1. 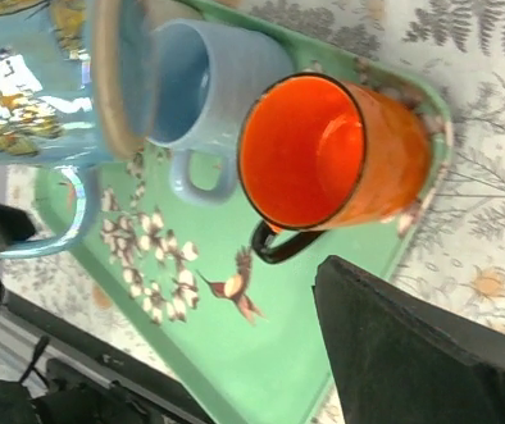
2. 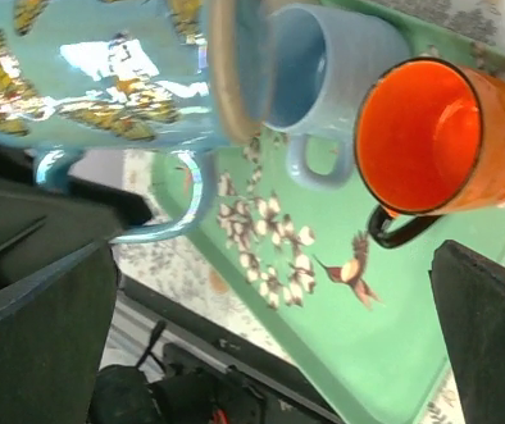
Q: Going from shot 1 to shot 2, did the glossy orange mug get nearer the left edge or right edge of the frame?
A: right edge
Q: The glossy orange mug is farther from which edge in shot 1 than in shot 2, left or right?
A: right
